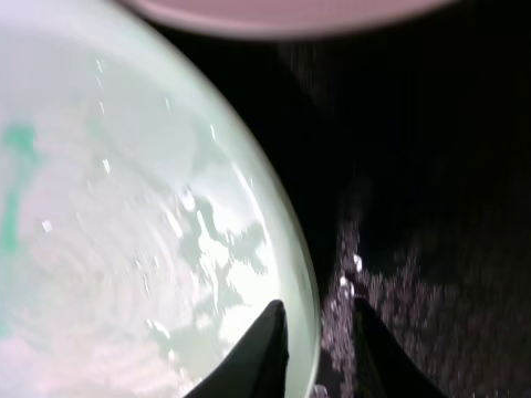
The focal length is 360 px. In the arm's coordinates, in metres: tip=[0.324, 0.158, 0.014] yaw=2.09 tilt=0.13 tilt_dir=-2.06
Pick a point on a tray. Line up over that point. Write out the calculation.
Tray: pixel (493, 221)
Going straight down, the gripper lands at: (317, 286)
Error right in the image ≈ 0.051 m
Error up in the image ≈ 0.024 m
Image right, in the arm's axes = (cos(yaw), sin(yaw)) = (cos(2.09), sin(2.09)) = (-0.496, 0.868)
Image up, in the arm's axes = (-sin(yaw), cos(yaw)) = (-0.868, -0.496)
Move = error right · image right + error up · image up = 0.051 · (-0.496, 0.868) + 0.024 · (-0.868, -0.496) = (-0.046, 0.032) m
New position = tip + move = (0.324, 0.158) + (-0.046, 0.032) = (0.278, 0.190) m
Distance to move = √((-0.046)² + 0.032²) = 0.056 m
Lined up already (within 0.02 m)? 0.056 ≥ 0.02, so no
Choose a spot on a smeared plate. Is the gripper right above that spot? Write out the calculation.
Smeared plate: pixel (106, 199)
Going straight down, the gripper lands at: (317, 286)
Error right in the image ≈ -0.068 m
Error up in the image ≈ 0.025 m
Image right, in the arm's axes = (cos(yaw), sin(yaw)) = (cos(2.09), sin(2.09)) = (-0.496, 0.868)
Image up, in the arm's axes = (-sin(yaw), cos(yaw)) = (-0.868, -0.496)
Move = error right · image right + error up · image up = -0.068 · (-0.496, 0.868) + 0.025 · (-0.868, -0.496) = (0.012, -0.071) m
New position = tip + move = (0.324, 0.158) + (0.012, -0.071) = (0.336, 0.087) m
Distance to move = √(0.012² + (-0.071)²) = 0.072 m
Lined up (within 0.02 m)? 0.072 ≥ 0.02, so no
